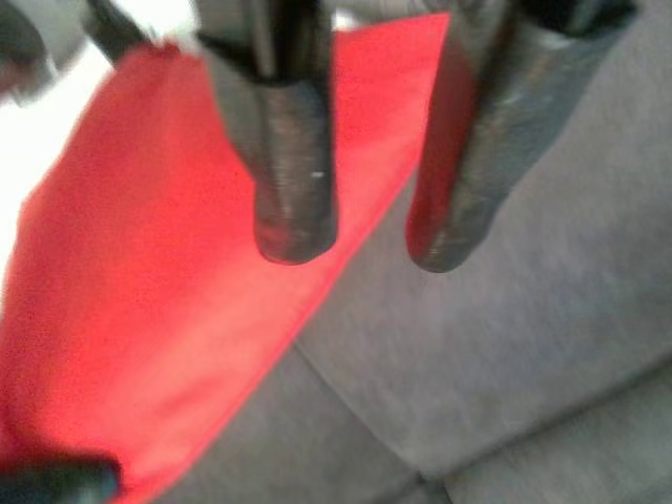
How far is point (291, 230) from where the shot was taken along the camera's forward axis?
81 mm

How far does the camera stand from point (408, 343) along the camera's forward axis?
468 millimetres

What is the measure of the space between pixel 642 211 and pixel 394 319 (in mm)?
284

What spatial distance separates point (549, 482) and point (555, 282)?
11.87 inches

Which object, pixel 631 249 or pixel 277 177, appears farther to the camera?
pixel 631 249

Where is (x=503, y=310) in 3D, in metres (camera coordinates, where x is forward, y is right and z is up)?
(0.459, 0.184, -0.058)

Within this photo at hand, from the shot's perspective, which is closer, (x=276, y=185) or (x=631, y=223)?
(x=276, y=185)

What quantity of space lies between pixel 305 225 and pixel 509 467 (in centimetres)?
64.4

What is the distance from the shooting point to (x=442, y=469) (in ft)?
2.104

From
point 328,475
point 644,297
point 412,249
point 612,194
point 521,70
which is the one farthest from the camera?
point 328,475

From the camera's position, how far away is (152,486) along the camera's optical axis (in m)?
0.198

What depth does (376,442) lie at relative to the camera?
58.8 cm

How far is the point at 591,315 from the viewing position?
49.0 centimetres

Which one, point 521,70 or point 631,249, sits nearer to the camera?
point 521,70

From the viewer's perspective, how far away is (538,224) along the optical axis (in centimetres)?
41.3

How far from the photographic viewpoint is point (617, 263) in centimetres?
45.6

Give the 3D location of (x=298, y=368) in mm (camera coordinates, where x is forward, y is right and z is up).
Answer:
(490, -46, -130)

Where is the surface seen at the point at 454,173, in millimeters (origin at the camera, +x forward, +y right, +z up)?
(66, 19, 14)

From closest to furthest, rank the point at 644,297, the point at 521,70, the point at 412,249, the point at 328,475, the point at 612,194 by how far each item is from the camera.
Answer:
1. the point at 521,70
2. the point at 412,249
3. the point at 612,194
4. the point at 644,297
5. the point at 328,475

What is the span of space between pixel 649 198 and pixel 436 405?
0.340 metres

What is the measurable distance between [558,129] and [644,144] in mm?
436

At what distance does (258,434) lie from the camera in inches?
20.24
